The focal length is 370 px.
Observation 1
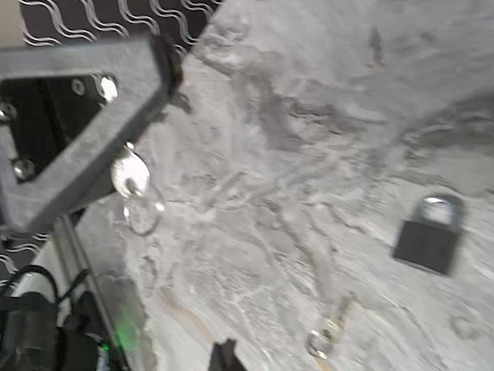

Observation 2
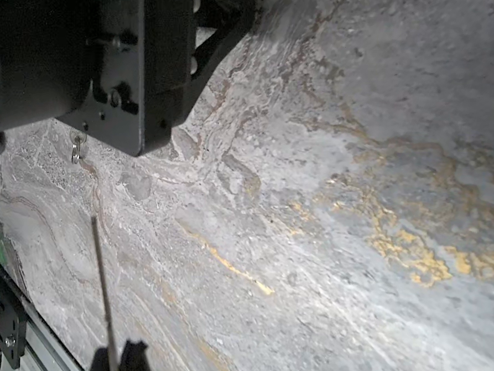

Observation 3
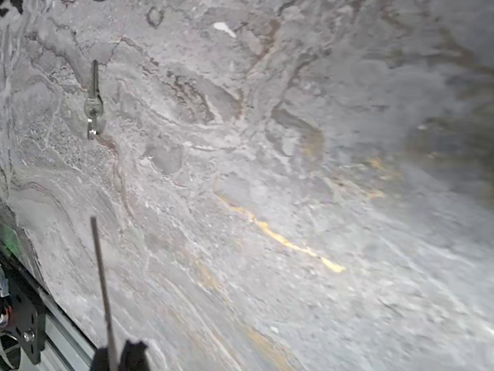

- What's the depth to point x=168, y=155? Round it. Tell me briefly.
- Somewhere near 22 centimeters.
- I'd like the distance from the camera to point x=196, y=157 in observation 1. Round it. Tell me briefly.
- Point x=196, y=157 in observation 1 sits about 50 centimeters away.
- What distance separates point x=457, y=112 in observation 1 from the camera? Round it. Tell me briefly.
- It's 35 centimeters away.
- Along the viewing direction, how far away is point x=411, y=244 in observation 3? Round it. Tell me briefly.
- Depth: 16 centimeters.
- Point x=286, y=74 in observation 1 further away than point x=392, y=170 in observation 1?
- Yes.
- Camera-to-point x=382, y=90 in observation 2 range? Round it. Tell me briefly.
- 17 centimeters.
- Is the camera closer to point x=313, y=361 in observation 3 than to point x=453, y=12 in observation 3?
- No.
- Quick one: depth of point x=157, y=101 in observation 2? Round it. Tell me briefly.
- 11 centimeters or so.
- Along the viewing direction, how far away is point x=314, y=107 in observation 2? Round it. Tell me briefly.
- I'd estimate 18 centimeters.
